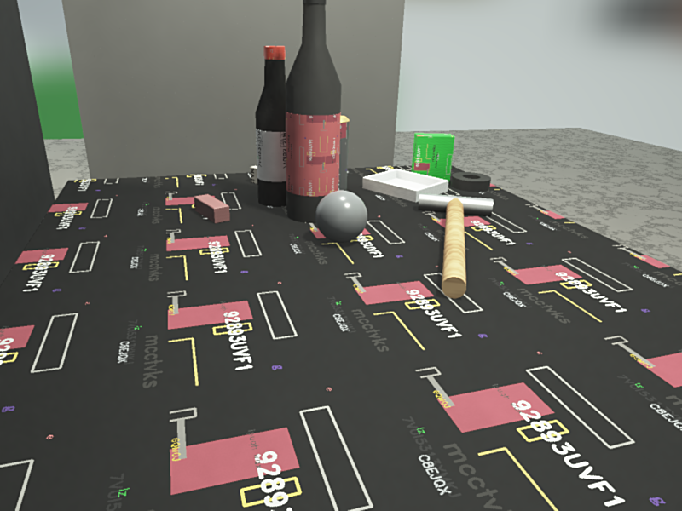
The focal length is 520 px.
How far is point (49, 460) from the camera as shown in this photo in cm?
31.8

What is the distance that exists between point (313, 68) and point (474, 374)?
44.3 centimetres

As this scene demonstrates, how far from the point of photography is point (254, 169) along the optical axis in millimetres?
914

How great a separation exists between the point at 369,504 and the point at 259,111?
0.598 meters

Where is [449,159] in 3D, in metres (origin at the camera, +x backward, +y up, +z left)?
(-0.954, 0.177, -0.201)

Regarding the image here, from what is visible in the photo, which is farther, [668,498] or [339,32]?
[339,32]

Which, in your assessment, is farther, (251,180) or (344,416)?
(251,180)

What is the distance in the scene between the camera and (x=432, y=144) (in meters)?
0.941

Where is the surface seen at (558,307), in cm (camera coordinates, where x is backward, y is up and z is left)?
(-52.5, -5.2, -22.1)

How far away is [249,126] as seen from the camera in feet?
4.199

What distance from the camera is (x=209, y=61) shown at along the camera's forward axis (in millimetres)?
1197

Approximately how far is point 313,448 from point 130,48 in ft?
3.572

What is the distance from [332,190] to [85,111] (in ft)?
2.431

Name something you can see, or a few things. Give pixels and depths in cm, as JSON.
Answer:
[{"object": "bottle", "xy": [272, 131], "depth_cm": 75.8}, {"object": "box", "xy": [433, 155], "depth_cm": 94.9}, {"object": "block", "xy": [211, 209], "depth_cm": 72.0}, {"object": "ball", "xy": [341, 216], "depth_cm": 63.0}]

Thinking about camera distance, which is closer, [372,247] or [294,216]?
[372,247]

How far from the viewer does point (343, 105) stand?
1.331 metres

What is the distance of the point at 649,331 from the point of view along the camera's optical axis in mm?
485

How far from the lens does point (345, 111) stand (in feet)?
4.395
